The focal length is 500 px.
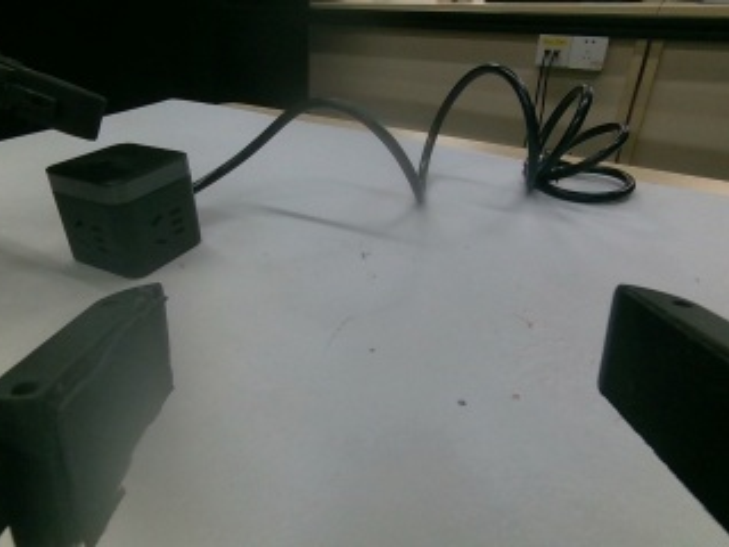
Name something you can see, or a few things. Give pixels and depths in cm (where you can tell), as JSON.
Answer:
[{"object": "stiff cord", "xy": [388, 140]}, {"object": "cube", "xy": [126, 208], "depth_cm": 24.9}]

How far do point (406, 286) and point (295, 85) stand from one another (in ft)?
4.87

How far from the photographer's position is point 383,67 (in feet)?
5.32

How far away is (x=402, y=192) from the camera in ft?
1.24

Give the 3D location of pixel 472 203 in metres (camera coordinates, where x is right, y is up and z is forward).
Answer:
(0.076, 0.049, 0.357)

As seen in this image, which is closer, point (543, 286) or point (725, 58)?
point (543, 286)

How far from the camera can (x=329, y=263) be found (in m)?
0.29

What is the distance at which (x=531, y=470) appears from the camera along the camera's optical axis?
16.8 cm

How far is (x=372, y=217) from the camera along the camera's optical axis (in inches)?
13.30

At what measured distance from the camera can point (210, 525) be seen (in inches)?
5.88

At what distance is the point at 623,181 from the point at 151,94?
3.603 feet

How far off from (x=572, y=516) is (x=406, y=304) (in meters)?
0.12

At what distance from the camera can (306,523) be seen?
151 mm

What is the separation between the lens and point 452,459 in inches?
6.75

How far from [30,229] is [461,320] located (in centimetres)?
29.1

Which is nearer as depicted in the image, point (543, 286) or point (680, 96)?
point (543, 286)

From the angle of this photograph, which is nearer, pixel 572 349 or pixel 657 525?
pixel 657 525

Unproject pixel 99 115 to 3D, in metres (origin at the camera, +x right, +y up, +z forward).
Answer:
(-0.138, 0.082, 0.250)
